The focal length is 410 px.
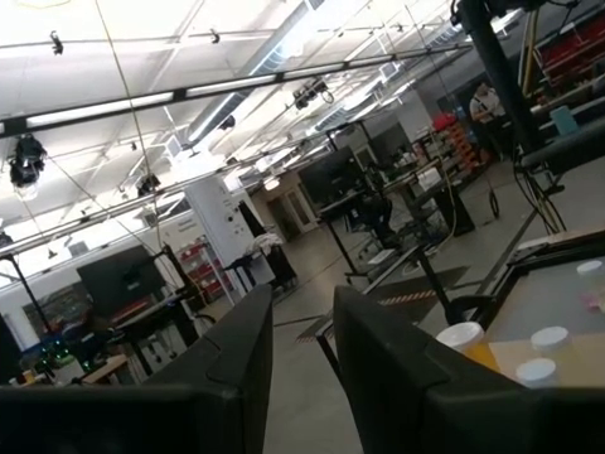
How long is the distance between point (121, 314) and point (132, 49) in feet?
6.163

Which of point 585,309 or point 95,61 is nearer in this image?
point 585,309

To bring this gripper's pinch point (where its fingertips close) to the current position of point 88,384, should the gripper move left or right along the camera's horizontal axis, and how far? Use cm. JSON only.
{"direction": "left", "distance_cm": 116.0}

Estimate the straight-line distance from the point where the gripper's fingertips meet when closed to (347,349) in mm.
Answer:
20

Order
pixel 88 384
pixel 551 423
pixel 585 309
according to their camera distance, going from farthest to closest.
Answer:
pixel 88 384 > pixel 585 309 > pixel 551 423

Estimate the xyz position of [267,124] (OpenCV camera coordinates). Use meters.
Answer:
(-0.375, -1.083, 4.305)

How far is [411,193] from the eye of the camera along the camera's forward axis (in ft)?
9.374

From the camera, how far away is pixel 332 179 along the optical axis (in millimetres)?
3064

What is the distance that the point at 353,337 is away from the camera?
0.088m

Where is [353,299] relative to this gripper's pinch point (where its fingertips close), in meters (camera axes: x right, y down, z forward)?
(0.011, -0.003, -0.014)

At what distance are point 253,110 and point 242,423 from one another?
14.382 ft

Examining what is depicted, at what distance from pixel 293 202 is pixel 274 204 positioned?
0.206 meters

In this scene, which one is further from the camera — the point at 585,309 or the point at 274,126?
the point at 274,126

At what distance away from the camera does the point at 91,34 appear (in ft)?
8.225

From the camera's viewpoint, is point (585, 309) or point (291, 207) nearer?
point (585, 309)

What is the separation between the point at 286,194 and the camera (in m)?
4.441

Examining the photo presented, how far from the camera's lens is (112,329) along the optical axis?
8.633ft

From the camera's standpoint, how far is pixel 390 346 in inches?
2.87

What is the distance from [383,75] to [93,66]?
274.4 cm

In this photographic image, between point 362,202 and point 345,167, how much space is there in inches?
11.33

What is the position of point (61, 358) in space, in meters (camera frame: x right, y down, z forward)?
(-1.459, 0.797, 2.329)

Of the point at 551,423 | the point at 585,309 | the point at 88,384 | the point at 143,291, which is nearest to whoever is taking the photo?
the point at 551,423

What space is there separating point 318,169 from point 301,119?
4.833 feet

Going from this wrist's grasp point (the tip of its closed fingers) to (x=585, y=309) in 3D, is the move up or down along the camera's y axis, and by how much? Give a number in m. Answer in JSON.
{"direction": "down", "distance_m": 0.092}

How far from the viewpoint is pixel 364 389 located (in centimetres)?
8.3

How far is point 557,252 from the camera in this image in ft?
2.394

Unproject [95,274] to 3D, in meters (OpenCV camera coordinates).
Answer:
(-1.417, 0.323, 2.666)
